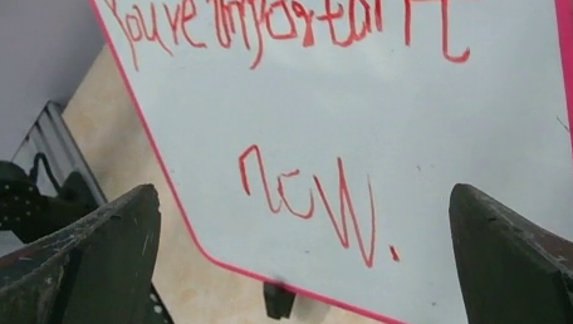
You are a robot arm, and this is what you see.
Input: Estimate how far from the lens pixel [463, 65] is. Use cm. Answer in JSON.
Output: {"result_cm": 24}
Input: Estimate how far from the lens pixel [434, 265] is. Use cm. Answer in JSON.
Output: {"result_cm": 32}
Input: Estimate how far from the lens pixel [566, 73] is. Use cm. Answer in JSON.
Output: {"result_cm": 21}
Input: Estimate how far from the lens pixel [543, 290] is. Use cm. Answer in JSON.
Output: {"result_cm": 9}
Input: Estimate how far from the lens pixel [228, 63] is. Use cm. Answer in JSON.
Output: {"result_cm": 35}
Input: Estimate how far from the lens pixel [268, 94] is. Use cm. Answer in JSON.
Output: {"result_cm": 34}
